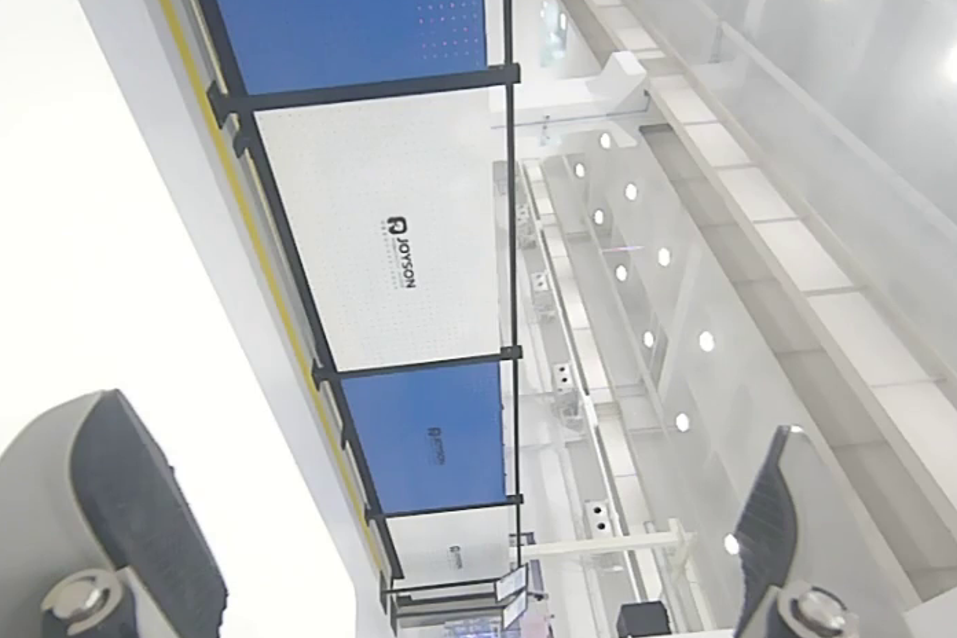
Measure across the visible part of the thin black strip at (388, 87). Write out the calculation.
Real size ≈ 100.8 cm
Edge pixels: (229, 106), (520, 72)
Apparent size = √((520 - 229)² + (106 - 72)²) = 293 px
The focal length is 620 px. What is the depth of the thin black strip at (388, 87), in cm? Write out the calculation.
Depth = focal length × real size / apparent size = 620 × 100.8 / 293 = 213.3 cm
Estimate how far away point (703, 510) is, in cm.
632.3
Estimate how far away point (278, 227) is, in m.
2.47
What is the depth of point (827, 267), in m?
5.42
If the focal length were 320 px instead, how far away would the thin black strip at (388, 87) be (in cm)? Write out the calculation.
Depth = focal length × real size / apparent size = 320 × 100.8 / 293 = 110.1 cm
